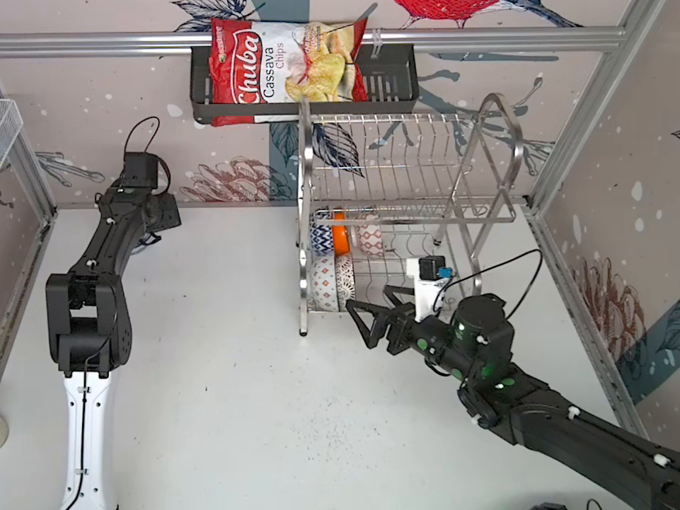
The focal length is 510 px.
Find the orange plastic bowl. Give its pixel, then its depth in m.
(342, 243), 1.013 m
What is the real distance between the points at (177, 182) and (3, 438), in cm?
66.2
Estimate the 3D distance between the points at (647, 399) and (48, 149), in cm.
130.9
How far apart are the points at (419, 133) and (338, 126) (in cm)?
18.0
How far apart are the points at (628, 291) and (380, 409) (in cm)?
52.6
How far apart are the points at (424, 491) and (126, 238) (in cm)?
62.0
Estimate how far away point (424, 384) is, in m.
0.936
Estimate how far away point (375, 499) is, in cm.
83.7
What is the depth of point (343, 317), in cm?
97.4
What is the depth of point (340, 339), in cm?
99.7
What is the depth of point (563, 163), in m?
1.187
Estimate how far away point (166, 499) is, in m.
0.829
